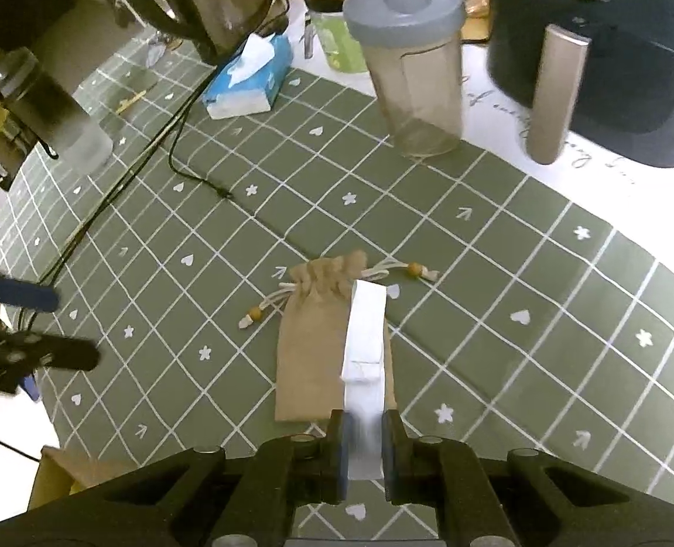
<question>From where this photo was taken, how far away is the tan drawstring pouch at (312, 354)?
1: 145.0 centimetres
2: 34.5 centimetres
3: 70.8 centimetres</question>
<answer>2</answer>
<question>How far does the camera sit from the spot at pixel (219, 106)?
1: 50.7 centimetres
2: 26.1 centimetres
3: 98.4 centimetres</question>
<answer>1</answer>
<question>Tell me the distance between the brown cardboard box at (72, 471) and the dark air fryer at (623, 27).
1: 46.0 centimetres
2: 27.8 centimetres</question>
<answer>1</answer>
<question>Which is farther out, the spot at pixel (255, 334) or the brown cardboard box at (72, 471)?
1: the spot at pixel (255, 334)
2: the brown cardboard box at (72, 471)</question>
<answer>1</answer>
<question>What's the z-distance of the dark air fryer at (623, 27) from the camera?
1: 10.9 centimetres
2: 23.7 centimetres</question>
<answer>2</answer>
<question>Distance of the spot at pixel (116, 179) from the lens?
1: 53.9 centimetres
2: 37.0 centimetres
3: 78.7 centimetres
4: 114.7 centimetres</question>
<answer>1</answer>
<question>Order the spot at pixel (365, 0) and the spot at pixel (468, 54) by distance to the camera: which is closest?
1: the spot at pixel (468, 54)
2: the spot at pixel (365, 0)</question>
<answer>2</answer>
